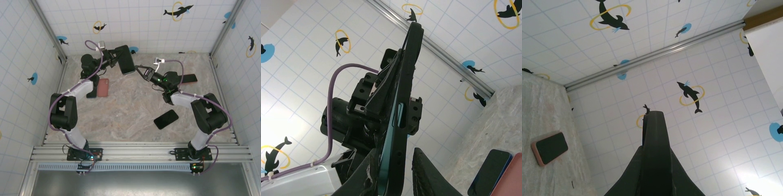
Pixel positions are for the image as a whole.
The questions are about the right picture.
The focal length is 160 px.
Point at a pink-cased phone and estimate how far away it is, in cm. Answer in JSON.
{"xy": [550, 148], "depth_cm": 48.7}
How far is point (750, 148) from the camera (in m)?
0.763
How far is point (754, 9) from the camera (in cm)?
106.6
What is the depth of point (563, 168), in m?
0.530
